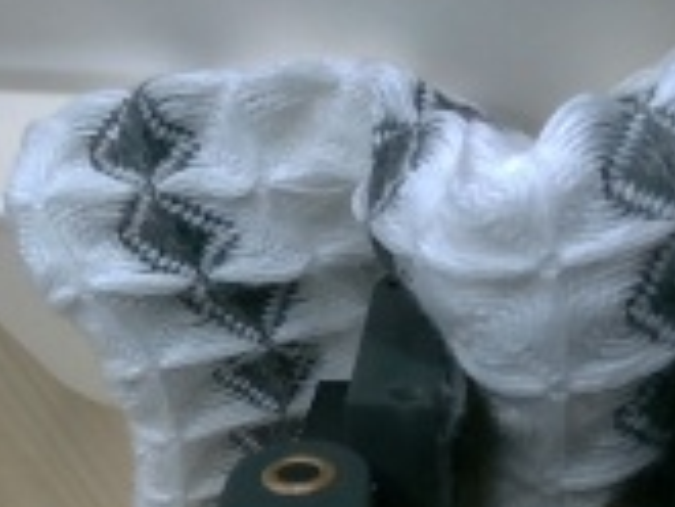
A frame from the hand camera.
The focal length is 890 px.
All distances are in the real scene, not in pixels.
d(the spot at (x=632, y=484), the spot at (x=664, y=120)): 0.035 m
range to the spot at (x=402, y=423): 0.073 m
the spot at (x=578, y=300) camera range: 0.074 m
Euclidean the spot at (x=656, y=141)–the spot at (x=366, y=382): 0.033 m
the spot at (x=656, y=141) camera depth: 0.074 m
